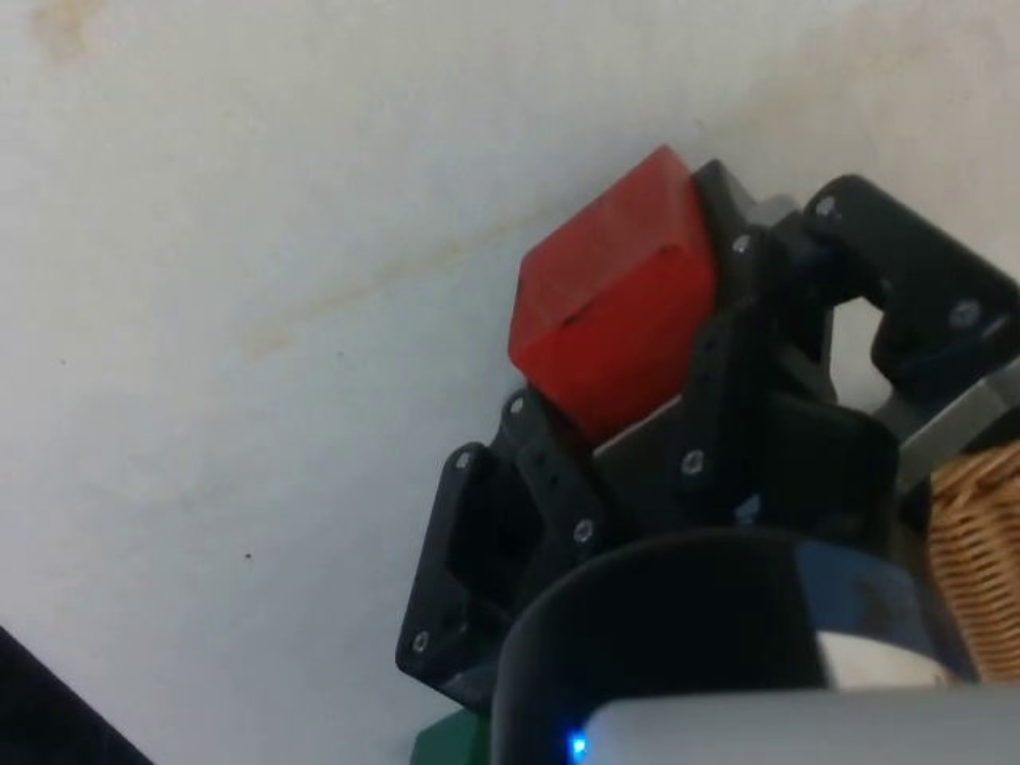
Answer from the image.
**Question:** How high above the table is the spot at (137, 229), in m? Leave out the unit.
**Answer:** 0.00

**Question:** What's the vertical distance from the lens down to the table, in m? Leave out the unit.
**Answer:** 0.29

